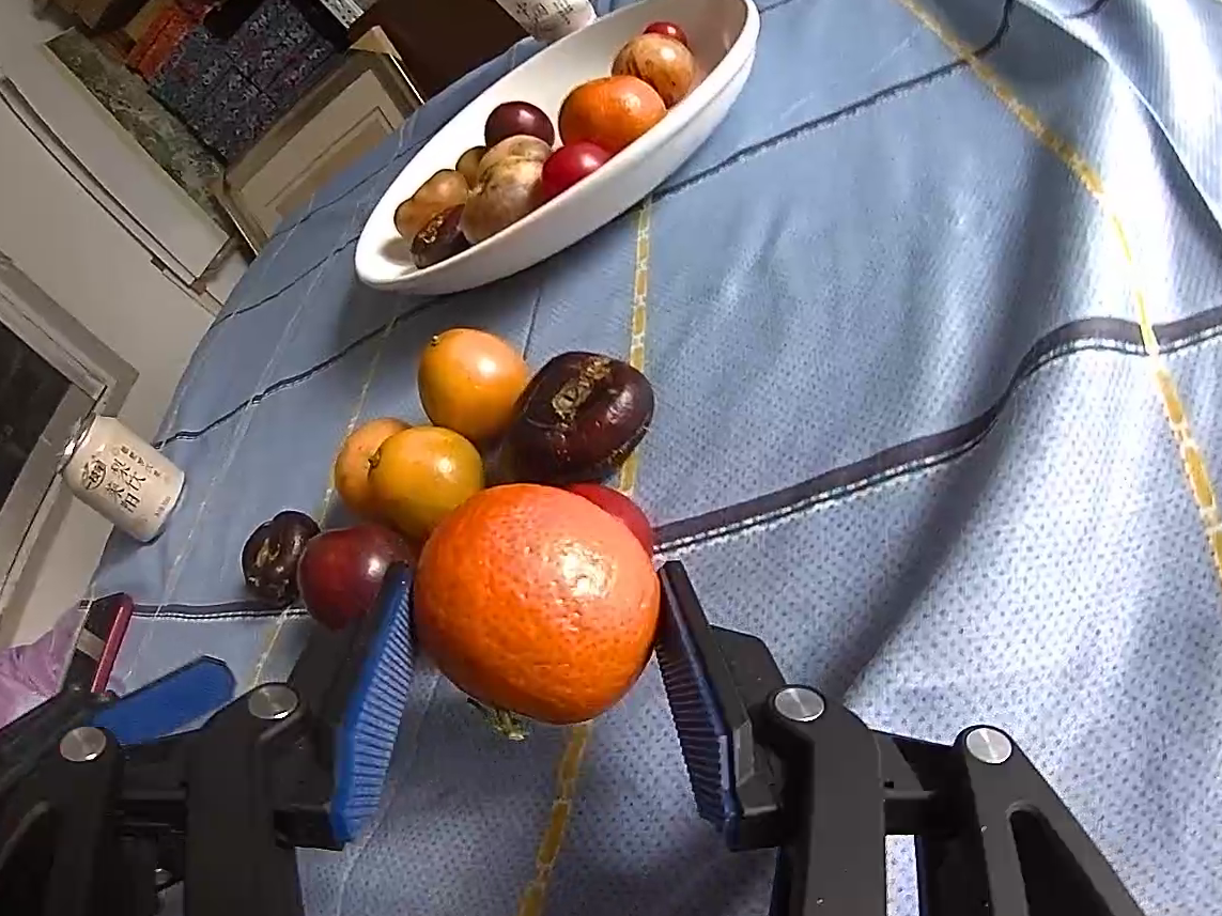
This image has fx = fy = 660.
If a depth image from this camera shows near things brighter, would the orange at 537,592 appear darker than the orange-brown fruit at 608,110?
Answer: No.
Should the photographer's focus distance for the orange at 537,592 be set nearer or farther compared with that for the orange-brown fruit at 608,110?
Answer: Nearer.
